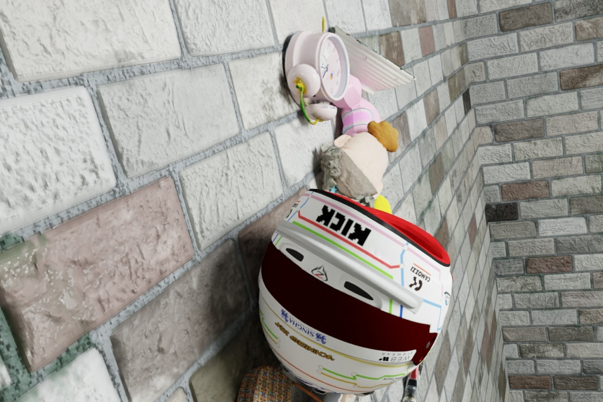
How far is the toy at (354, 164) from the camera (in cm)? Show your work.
Opposite edges: (372, 121), (372, 207)
Real size ≈ 14.4 cm
Size in pixels = 207 - 121 = 86 px
Focal length ≈ 580 px
Distance = focal length · real size / size in pixels = 580 · 14.4 / 86 = 97.1 cm
